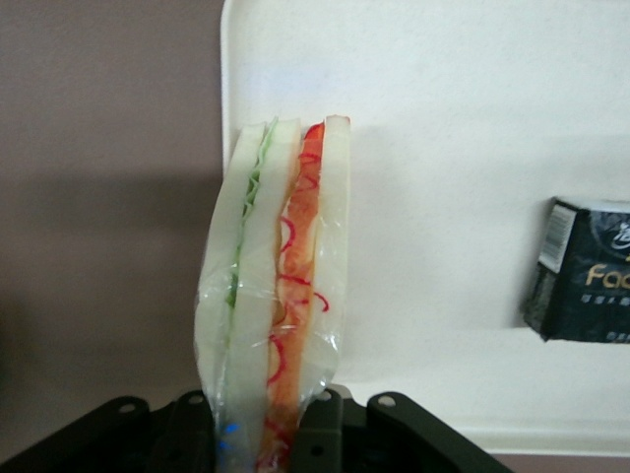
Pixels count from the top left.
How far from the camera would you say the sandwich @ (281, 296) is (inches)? Roughly 4.7in
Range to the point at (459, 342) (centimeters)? Roughly 22.9cm
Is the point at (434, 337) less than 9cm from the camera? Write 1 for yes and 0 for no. 0
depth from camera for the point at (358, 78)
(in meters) Roughly 0.182m
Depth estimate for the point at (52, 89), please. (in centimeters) Roughly 18.4cm
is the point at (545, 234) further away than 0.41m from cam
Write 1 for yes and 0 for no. 0
